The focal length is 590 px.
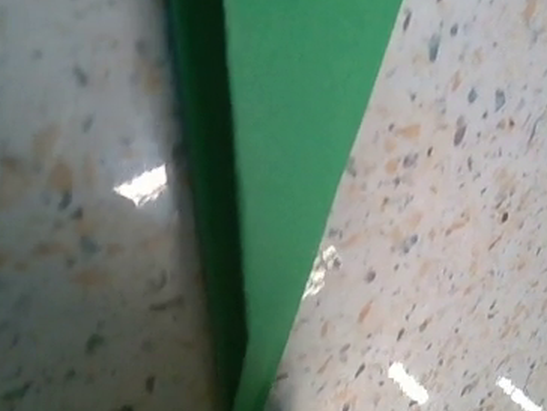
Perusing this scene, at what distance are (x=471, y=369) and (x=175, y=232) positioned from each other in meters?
0.090

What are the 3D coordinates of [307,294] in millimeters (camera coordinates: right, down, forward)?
(5, 13, 82)

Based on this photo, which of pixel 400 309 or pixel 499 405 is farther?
pixel 499 405

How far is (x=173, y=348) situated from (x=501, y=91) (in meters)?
0.064

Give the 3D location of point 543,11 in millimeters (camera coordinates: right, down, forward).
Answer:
(42, -30, 91)

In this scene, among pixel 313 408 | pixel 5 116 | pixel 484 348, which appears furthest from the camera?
pixel 484 348

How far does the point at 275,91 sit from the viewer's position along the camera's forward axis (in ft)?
0.212

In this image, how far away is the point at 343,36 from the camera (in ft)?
0.223

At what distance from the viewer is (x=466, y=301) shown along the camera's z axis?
113mm

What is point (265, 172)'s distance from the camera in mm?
68

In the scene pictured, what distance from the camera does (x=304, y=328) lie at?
0.277 ft

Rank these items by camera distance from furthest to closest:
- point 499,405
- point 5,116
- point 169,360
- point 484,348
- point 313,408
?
point 499,405, point 484,348, point 313,408, point 169,360, point 5,116

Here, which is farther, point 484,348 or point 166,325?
point 484,348

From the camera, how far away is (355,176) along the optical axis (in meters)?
0.079

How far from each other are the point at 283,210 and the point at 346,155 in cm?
1.1

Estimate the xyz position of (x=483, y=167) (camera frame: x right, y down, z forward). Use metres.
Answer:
(0.035, -0.006, 0.098)

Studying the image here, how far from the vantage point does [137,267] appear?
63mm

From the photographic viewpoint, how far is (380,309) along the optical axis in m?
0.095

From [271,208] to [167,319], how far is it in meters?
0.018

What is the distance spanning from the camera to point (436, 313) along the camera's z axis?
0.351 feet

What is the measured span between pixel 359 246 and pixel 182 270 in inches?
1.16

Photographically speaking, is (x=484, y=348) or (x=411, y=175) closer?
(x=411, y=175)

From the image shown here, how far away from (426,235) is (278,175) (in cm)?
3.6
